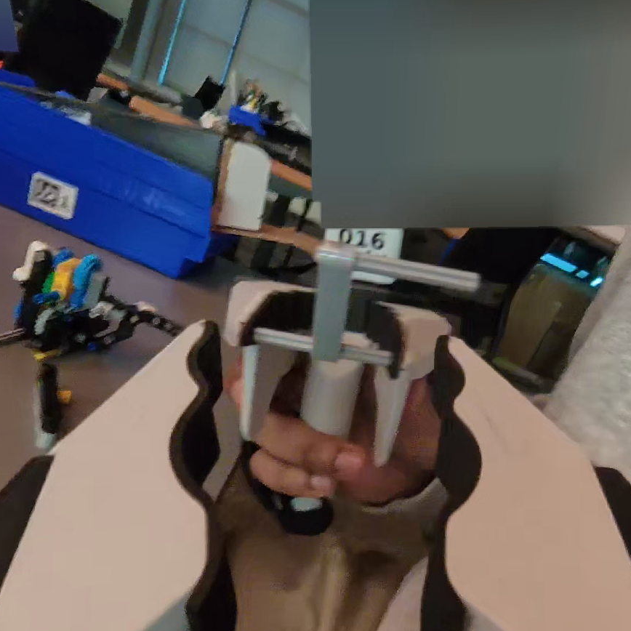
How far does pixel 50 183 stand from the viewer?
0.575 metres

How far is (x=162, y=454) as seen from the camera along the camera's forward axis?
0.091 meters

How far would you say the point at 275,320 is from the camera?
19.6 cm

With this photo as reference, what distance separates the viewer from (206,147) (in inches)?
23.73

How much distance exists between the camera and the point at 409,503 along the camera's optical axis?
0.289 meters

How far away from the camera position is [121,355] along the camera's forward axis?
0.389 meters

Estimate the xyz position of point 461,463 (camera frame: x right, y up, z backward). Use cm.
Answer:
(2.5, -2.6, -9.7)

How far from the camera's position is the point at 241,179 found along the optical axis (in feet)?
2.034

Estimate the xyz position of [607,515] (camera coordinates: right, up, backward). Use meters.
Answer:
(0.041, -0.029, -0.078)

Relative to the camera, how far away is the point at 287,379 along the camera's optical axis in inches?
10.61

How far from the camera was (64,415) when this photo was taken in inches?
11.77
